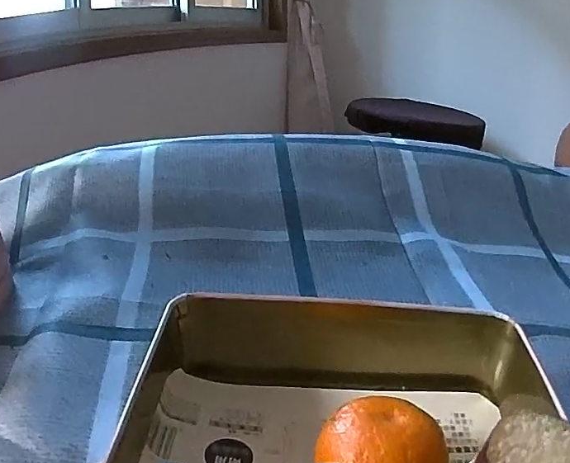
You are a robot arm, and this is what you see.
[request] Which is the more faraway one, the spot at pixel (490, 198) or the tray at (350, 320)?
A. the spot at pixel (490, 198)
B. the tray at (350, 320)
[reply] A.
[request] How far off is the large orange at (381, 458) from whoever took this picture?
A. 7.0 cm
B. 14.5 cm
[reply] B.
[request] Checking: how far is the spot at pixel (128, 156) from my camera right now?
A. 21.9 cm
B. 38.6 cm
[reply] B.
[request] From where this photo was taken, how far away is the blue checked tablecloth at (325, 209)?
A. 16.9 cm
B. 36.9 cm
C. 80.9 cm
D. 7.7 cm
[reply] B.
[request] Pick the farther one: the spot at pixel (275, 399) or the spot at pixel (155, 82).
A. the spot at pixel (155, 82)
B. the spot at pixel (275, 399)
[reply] A.
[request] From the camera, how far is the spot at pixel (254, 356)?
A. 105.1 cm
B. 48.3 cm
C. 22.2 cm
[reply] C.
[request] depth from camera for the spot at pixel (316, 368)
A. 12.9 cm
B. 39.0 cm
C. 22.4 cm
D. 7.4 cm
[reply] C.
